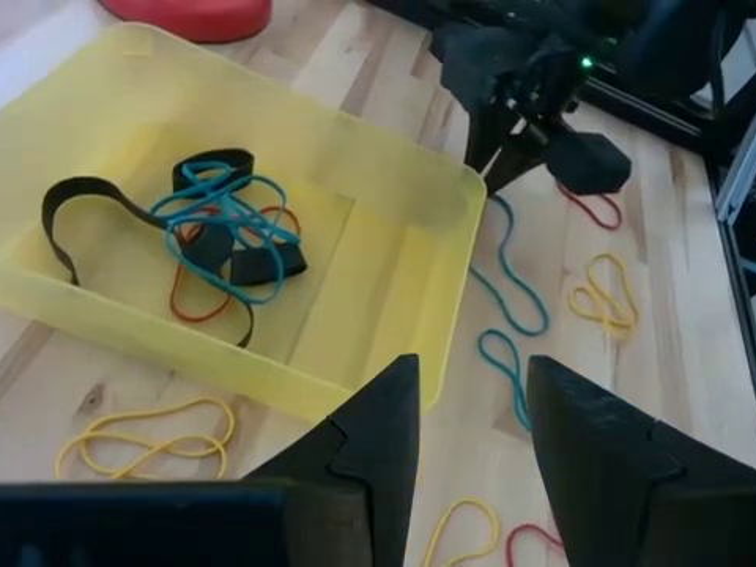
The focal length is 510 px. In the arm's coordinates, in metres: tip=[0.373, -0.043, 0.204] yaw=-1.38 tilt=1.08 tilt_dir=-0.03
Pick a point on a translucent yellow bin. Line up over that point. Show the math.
Translucent yellow bin: pixel (147, 101)
Spot straight below the gripper: (305, 559)
Offset right in the image ≈ -0.156 m
Offset up in the image ≈ 0.267 m
Image right, in the arm's axes = (cos(yaw), sin(yaw)) = (cos(-1.38), sin(-1.38)) = (0.190, -0.982)
Image up, in the arm's axes = (-sin(yaw), cos(yaw)) = (0.982, 0.190)
Move = offset right × image right + offset up × image up = -0.156 × (0.190, -0.982) + 0.267 × (0.982, 0.190) = (0.233, 0.204) m
Goal = tip + move = (0.373, -0.043) + (0.233, 0.204) = (0.606, 0.161) m
Length of the move = √(0.233² + 0.204²) = 0.310 m
Lined up to begin with (within 0.02 m)? 0.310 ≥ 0.02, so no
